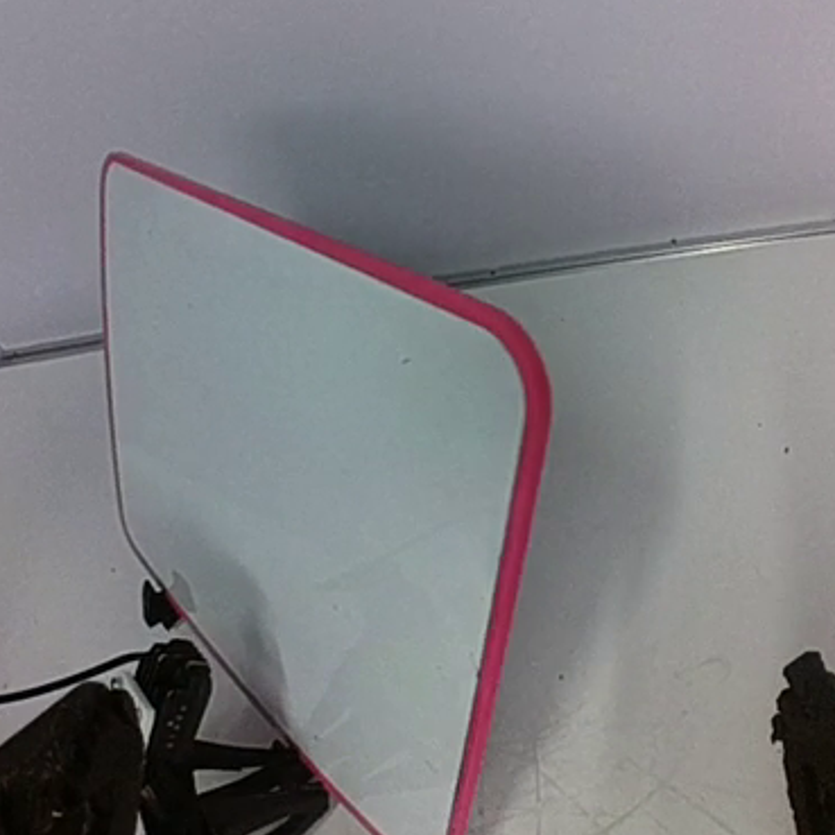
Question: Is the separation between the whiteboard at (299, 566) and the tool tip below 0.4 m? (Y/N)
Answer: Y

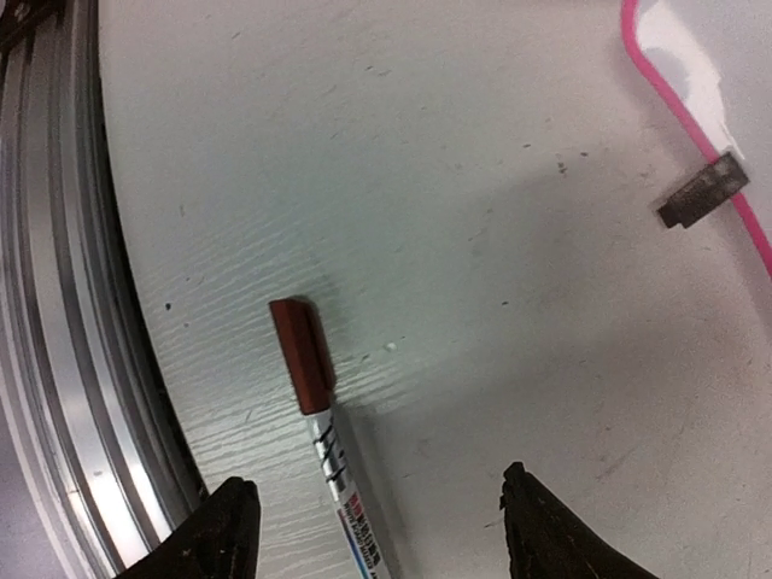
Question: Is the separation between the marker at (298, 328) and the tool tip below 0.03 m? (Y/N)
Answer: N

